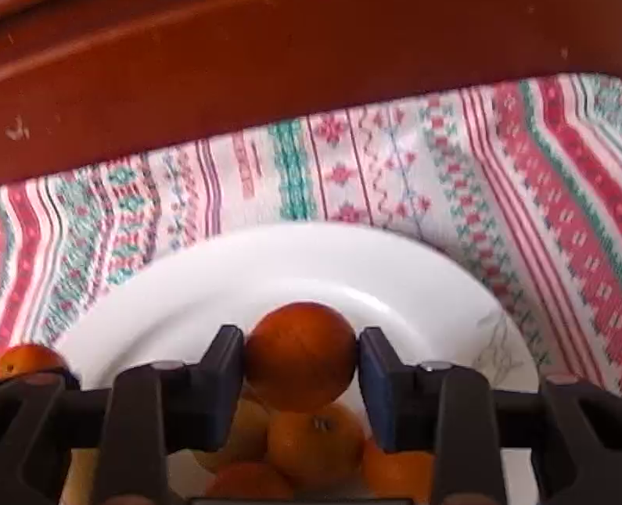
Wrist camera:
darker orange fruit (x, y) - 301,356
